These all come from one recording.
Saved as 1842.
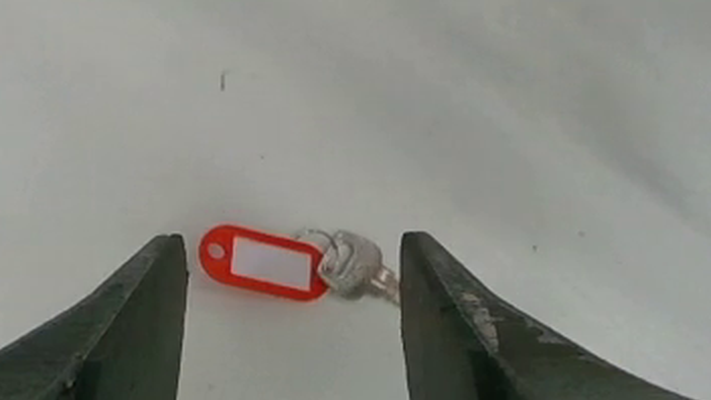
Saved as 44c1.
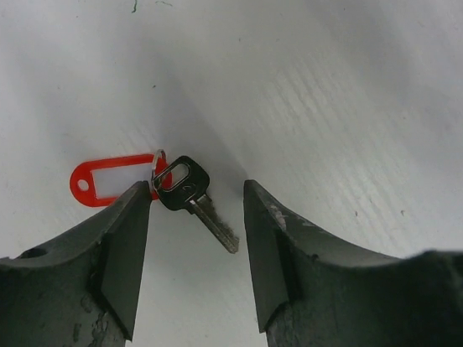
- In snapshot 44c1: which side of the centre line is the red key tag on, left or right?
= left
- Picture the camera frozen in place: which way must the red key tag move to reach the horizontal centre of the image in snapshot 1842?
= right
